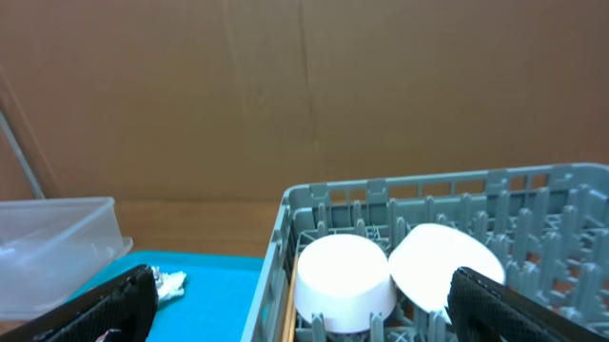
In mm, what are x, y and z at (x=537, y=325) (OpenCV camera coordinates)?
(47, 31, 61)

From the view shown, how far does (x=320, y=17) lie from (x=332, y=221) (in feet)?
1.169

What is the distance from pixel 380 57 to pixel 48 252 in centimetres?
59.1

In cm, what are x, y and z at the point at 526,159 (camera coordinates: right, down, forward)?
(40.5, -1.9, 55.0)

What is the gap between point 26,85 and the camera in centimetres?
75.6

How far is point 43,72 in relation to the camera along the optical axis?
72.8 centimetres

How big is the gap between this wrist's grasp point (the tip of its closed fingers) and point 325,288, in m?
0.224

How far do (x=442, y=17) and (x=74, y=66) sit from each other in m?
0.774

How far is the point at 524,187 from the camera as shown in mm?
483

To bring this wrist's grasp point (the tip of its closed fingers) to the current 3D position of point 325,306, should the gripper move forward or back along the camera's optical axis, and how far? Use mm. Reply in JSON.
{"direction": "forward", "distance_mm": 204}

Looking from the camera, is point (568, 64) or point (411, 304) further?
point (568, 64)

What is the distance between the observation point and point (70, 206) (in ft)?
1.852

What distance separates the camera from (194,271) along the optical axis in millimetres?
491

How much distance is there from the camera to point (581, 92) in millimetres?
495

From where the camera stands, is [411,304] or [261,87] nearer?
[411,304]

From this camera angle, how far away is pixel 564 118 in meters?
0.513

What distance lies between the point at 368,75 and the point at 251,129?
26.0 cm

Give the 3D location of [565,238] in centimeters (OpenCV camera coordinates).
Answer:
(35.6, 9.4, 41.2)

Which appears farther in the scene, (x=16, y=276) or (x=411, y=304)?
(x=16, y=276)

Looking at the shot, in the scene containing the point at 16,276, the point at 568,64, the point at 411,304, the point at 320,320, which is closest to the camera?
the point at 320,320

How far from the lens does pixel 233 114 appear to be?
648mm

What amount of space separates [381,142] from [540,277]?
325 millimetres

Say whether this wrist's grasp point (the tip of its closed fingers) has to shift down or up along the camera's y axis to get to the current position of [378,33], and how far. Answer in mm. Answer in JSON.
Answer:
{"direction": "up", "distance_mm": 269}

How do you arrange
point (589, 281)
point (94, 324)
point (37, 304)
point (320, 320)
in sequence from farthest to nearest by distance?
point (37, 304) > point (589, 281) > point (320, 320) > point (94, 324)

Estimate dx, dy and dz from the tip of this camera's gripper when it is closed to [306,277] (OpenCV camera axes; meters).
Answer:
(0.005, 0.077, 0.223)

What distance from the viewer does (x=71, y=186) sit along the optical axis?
0.851m

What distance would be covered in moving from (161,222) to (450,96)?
0.628 meters
